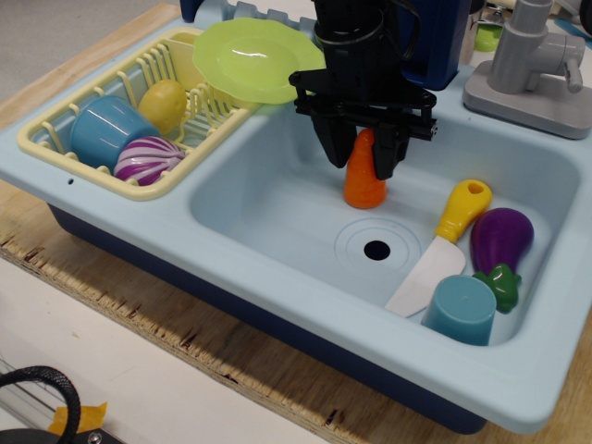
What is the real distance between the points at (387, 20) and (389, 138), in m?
0.069
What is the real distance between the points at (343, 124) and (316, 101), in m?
0.029
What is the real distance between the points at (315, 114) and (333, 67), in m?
0.042
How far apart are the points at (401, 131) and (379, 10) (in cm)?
7.5
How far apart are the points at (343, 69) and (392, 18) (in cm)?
4.3
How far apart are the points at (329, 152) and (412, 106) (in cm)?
7.9
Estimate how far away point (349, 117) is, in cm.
37.2
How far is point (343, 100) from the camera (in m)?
0.350
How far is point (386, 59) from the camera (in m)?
0.345
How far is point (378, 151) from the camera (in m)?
0.366
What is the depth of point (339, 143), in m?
0.392
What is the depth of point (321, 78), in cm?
36.9
